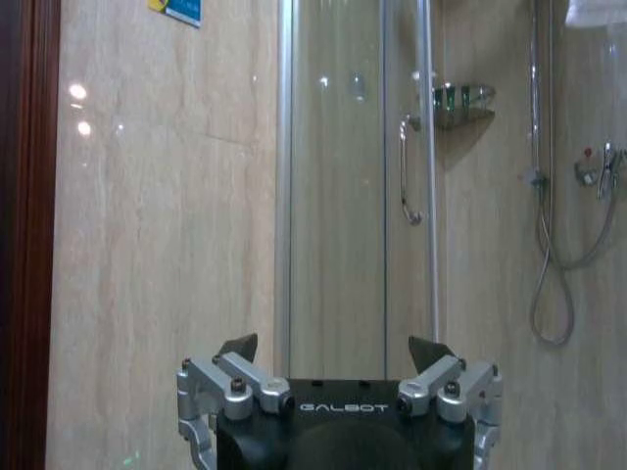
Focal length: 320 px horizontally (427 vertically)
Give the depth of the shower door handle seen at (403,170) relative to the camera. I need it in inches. 23
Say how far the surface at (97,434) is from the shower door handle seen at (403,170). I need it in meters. 0.72
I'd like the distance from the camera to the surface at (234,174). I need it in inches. 32
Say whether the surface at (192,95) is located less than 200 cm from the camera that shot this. yes
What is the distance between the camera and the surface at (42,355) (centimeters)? 58
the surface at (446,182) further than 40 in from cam yes
